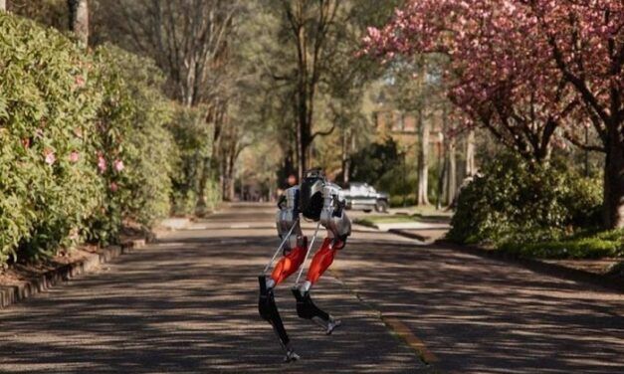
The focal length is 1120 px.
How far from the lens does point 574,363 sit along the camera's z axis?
9.64 m

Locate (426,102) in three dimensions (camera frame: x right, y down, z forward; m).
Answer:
(5.49, -4.03, 53.84)

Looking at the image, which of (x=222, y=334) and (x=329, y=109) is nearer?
(x=222, y=334)

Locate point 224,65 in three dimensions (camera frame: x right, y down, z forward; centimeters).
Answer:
(-500, -695, 6406)

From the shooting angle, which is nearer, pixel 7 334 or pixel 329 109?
pixel 7 334

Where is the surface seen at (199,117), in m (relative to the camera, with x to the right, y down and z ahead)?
(-4.84, -2.98, 48.31)

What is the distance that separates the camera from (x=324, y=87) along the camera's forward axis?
65.6 meters

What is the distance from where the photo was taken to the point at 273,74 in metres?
67.1

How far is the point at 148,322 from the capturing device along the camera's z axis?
1245cm

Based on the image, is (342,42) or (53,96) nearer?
(53,96)

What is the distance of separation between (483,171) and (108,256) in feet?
36.3

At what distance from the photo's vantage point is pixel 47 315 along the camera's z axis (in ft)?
44.6

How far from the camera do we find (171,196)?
162 feet

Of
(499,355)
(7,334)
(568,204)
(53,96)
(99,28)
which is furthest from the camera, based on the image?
(99,28)

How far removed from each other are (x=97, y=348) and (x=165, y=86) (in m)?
43.4

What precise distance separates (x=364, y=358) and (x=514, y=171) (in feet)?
67.5

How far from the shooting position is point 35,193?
16.5 meters

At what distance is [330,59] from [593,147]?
113 ft

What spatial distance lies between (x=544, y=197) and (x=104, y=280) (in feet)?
46.7

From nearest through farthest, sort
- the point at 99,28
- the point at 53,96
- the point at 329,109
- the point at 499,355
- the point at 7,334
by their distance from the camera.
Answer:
the point at 499,355 → the point at 7,334 → the point at 53,96 → the point at 99,28 → the point at 329,109

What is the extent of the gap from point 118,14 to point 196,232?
18572mm

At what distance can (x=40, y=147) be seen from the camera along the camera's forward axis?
54.5ft

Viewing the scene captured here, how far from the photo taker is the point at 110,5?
51.7m
